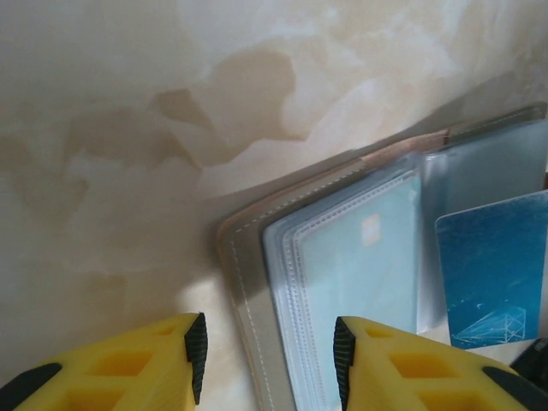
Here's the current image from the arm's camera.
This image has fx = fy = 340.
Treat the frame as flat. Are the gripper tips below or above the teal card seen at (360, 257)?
below

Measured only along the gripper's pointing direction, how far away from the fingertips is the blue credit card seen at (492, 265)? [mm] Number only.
39

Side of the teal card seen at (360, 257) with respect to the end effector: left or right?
right

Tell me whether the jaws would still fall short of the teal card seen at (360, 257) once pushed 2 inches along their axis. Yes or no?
no

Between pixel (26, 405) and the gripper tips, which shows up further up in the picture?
the gripper tips

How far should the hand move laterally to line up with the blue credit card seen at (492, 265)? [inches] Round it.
right 3

